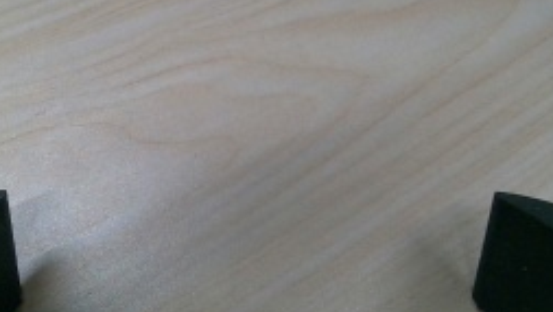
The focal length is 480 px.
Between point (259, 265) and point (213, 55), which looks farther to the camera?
point (213, 55)

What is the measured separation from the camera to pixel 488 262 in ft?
0.38

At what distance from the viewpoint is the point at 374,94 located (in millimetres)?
184

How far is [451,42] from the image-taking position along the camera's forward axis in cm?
20.2

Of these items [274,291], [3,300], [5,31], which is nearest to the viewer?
[3,300]

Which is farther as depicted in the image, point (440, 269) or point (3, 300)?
point (440, 269)

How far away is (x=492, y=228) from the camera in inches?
4.38

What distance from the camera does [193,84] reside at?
176 mm

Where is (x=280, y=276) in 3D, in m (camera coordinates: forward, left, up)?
(0.144, -0.001, -0.037)

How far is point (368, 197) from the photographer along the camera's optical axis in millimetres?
162

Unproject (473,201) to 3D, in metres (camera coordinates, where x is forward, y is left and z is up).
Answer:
(0.167, -0.064, -0.015)

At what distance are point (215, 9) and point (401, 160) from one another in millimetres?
95

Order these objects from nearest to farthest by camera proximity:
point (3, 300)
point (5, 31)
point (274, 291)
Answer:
point (3, 300) → point (274, 291) → point (5, 31)

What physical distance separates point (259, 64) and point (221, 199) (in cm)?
5.9

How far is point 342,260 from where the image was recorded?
0.15m

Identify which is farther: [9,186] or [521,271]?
[9,186]

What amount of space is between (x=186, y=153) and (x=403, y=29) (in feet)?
0.34

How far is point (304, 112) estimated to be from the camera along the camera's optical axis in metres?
0.18

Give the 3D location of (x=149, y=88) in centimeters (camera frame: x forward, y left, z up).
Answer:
(17.2, 4.7, 2.5)

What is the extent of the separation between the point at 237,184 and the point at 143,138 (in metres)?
0.04

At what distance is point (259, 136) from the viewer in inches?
6.63

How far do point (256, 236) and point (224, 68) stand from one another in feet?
0.22
